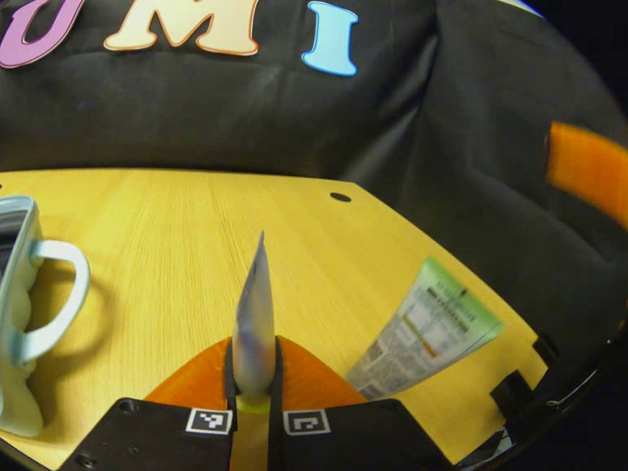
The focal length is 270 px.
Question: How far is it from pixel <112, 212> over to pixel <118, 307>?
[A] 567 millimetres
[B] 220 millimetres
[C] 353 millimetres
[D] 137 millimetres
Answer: [B] 220 millimetres

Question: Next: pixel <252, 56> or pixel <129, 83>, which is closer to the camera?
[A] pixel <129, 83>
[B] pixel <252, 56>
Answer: [A] pixel <129, 83>

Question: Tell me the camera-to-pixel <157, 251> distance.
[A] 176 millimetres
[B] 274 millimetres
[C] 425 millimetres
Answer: [B] 274 millimetres

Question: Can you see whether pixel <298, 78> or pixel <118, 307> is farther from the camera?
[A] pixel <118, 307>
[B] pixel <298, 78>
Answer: [B] pixel <298, 78>

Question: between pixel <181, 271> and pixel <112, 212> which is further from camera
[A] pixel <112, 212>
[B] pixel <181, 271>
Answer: [A] pixel <112, 212>

